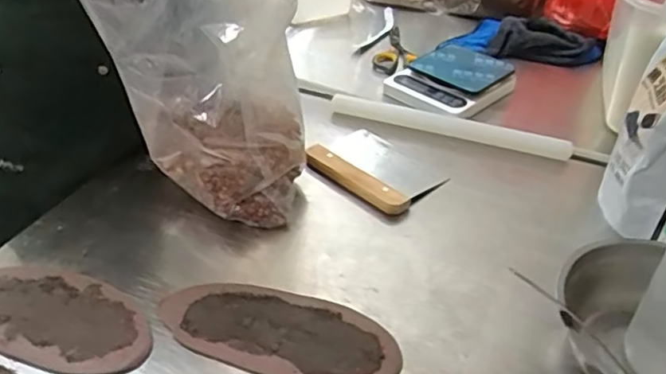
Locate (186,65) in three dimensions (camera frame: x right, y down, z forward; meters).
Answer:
(-0.134, -0.112, 0.548)

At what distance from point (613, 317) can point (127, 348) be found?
0.429 m

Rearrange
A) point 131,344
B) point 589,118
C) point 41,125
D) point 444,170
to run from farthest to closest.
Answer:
1. point 589,118
2. point 444,170
3. point 41,125
4. point 131,344

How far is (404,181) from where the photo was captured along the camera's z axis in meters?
0.693

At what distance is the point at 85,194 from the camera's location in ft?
2.171

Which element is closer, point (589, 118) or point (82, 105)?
point (82, 105)

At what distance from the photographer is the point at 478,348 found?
20.23 inches

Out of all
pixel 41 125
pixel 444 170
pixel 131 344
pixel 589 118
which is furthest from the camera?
pixel 589 118

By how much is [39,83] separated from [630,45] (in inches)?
27.99

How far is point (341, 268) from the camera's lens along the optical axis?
0.586 meters

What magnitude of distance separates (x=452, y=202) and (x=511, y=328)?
0.186 metres

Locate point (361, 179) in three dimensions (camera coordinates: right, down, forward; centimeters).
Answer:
(3.4, -0.9, 67.3)

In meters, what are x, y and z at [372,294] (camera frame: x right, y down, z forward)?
(0.038, 0.103, 0.558)

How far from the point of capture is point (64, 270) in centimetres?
57.3

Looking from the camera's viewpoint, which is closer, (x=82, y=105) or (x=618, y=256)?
(x=618, y=256)

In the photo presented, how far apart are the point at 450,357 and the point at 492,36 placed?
658 mm

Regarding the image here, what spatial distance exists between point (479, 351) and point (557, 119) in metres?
0.442

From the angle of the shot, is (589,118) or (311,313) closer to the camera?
(311,313)

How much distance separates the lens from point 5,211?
2.209ft

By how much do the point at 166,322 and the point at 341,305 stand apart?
0.153 meters

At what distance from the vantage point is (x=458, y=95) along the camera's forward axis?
2.662ft

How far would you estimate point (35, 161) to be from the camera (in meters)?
0.647

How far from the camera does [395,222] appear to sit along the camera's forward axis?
2.121 feet
